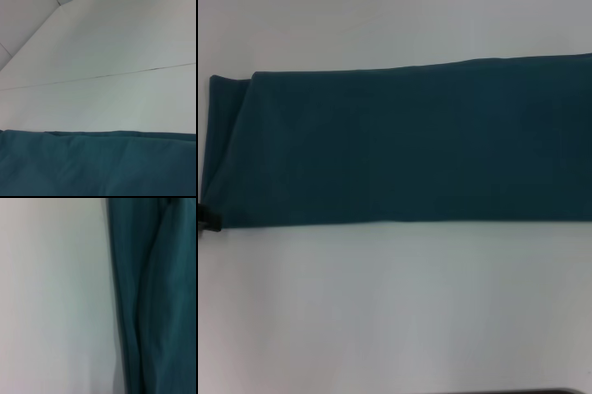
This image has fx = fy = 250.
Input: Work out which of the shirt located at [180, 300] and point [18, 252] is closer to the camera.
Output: point [18, 252]
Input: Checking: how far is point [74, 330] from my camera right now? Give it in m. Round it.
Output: around 0.18 metres
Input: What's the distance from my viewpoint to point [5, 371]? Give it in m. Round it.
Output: around 0.15 metres
